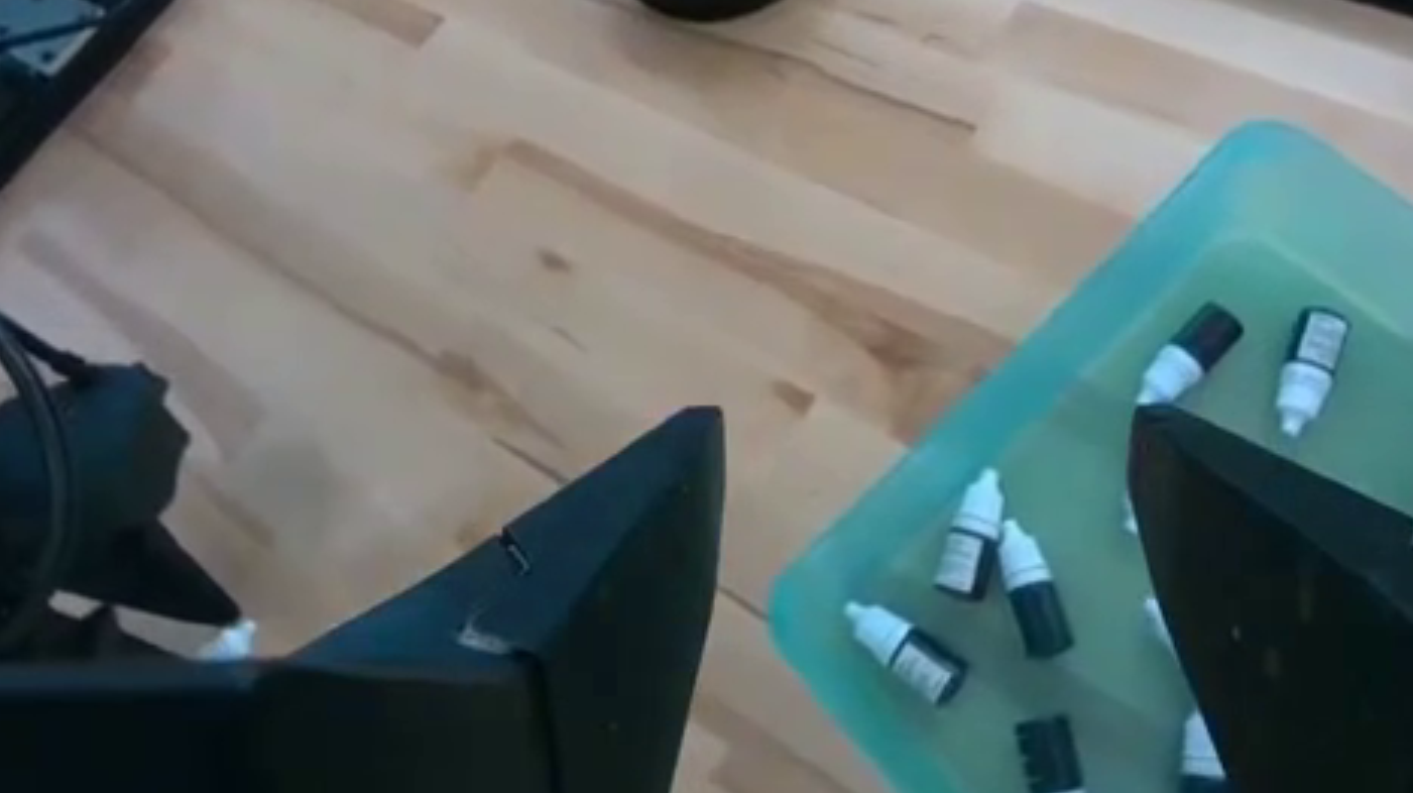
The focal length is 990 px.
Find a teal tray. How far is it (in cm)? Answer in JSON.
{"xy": [1278, 234], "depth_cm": 40.0}
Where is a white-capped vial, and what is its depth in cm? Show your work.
Pixel: (969, 543)
Edges: (957, 593), (992, 471)
Size in the image = sqrt((992 - 957)^2 + (593 - 471)^2) = 127 px
Actual size ≈ 4.8 cm
Distance = focal length * actual size / size in the image = 990 * 4.8 / 127 = 37.4 cm
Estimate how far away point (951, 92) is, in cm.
47.0
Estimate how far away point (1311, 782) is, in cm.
7.7
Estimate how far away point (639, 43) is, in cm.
52.6
